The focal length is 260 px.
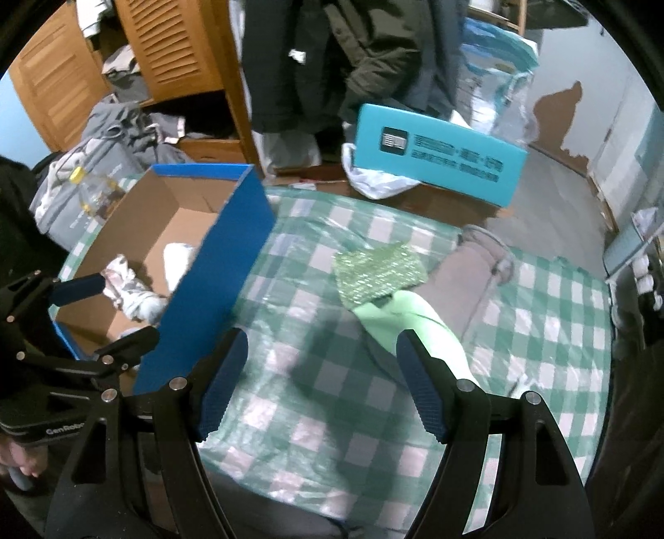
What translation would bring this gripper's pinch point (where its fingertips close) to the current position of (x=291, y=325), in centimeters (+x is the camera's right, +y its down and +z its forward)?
(-3.6, 3.1, 16.4)

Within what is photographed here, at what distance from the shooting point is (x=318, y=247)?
1.115ft

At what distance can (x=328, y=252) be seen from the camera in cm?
33.8

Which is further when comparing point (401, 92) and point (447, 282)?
point (401, 92)

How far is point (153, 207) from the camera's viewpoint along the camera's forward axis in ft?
1.202

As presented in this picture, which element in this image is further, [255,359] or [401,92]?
[401,92]

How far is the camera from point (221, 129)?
0.974m

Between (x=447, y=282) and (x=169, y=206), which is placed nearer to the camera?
(x=447, y=282)

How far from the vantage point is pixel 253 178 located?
28.2 centimetres

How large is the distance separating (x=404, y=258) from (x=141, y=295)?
0.354 m

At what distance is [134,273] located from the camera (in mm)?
304

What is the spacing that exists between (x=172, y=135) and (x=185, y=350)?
99.3 cm

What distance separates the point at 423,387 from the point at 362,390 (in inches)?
8.01

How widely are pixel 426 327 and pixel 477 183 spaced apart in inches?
13.82

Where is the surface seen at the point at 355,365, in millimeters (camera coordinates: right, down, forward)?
(39, 111, 275)

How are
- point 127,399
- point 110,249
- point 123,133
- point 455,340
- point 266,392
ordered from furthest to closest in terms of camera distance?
point 123,133 > point 110,249 > point 266,392 > point 455,340 > point 127,399

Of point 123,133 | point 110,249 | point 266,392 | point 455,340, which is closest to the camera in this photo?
point 455,340

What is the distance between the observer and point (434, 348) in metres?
0.237

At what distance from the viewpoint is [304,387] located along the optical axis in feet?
0.858

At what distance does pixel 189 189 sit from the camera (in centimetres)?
36.4

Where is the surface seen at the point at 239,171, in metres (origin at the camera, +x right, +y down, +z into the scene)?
(-0.102, -0.119, 0.289)

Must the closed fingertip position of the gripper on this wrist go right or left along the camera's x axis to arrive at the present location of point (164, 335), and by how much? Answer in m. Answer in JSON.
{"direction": "left", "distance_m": 0.143}

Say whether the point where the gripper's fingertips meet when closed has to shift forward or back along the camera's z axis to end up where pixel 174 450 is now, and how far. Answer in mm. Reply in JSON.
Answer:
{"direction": "back", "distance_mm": 84}

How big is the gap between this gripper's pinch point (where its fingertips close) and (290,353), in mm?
165

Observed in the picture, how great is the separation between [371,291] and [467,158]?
33.8 centimetres

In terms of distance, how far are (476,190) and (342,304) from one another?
0.369 metres

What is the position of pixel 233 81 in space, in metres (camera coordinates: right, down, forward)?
(-0.266, -0.562, 0.583)
